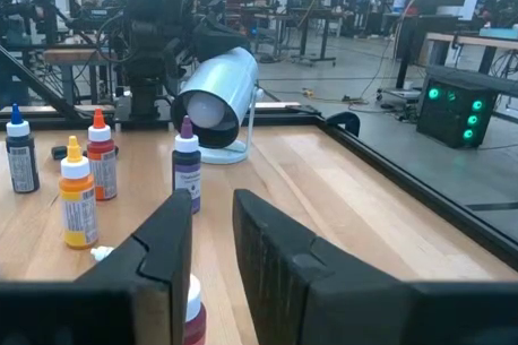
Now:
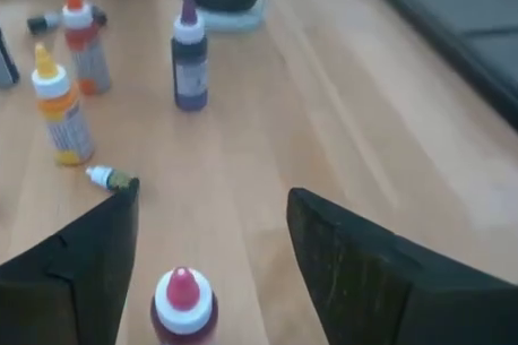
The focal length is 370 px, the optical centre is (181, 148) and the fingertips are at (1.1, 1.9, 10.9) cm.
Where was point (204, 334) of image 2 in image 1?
[199, 337]
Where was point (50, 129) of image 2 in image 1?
[66, 207]
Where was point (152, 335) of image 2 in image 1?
out of view
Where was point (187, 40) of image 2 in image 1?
[184, 150]
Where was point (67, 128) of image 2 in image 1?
[81, 207]
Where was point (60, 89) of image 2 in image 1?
[82, 172]
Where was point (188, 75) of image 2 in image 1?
[184, 180]
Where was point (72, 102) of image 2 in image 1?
[89, 186]
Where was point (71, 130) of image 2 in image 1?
[84, 211]
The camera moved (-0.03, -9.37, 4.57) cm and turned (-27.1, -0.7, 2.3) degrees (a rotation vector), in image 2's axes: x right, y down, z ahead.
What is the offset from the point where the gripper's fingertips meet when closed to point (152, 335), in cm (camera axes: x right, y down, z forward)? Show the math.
Match in image 1: out of view, so can't triangulate
Depth ≈ 24.6 cm
Right of the camera = (x - centre x) × depth / focal length = (152 - 181) × 24.6 / 370 = -1.9 cm
Down from the camera = (y - centre y) × depth / focal length = (335 - 148) × 24.6 / 370 = 12.4 cm
From the fingertips = (right, down, depth) - fingertips = (-1.9, 12.4, 24.6) - (1.1, 1.9, 10.9) = (-3.0, 10.5, 13.7) cm
Would closing now pinch that exact spot? no
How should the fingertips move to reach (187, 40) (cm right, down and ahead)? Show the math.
Match in image 1: (184, 150)
Lens distortion: small
Without the rotation = (184, 150) rotated by (27.1, 0.7, -2.3) degrees = (185, -39)
Parallax in y = -39 - 40 = -79 px
Pixels from centre = -39 - 148 = -187 px
Depth = (focal length × move down - pixels from centre × move ahead) / parallax = (370 × (-9.37) - (-187) × 4.57) / (-79) = (-3466.9 - (-854.59)) / (-79) = -2612.31 / (-79) = 33.1 cm
Right of the camera = (x - centre x) × depth / focal length = (187 - 181) × 33.1 / 370 = 0.5 cm
Down from the camera = (y - centre y) × depth / focal length = (40 - 148) × 33.1 / 370 = -9.7 cm
From the fingertips = (right, down, depth) - fingertips = (0.5, -9.7, 33.1) - (1.1, 1.9, 10.9) = (-0.6, -11.6, 22.2) cm
Would closing now pinch that exact spot? no
